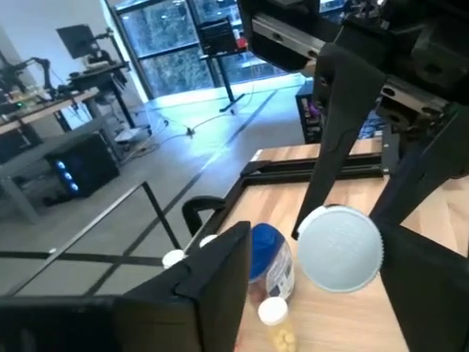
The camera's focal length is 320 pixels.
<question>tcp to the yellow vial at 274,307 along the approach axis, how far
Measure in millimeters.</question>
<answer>Approx. 136 millimeters.</answer>
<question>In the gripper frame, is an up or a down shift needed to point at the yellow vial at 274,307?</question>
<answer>For pointing at the yellow vial at 274,307, the required vertical shift in gripper coordinates is down.</answer>
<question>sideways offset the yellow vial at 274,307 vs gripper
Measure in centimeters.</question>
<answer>Roughly 1.8 centimeters left for the yellow vial at 274,307.</answer>
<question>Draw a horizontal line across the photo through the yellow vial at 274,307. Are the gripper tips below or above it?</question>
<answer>In the photo, the gripper tips are above the yellow vial at 274,307.</answer>
